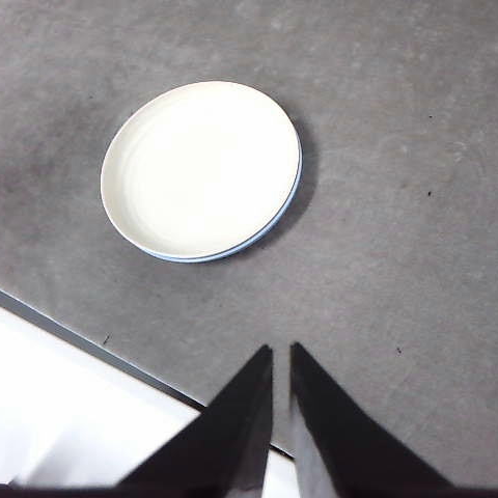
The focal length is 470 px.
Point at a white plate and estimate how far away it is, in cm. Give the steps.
Pixel: (200, 176)
Opposite edges: (132, 241), (272, 101)
Span in the image = sqrt((272 - 132)^2 + (241 - 101)^2) = 198 px
Actual span ≈ 19.9 cm
Depth = focal length * actual span / span in the image = 470 * 19.9 / 198 = 47.2 cm
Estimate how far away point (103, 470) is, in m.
0.392
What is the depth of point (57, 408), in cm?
42.6
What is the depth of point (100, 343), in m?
0.444
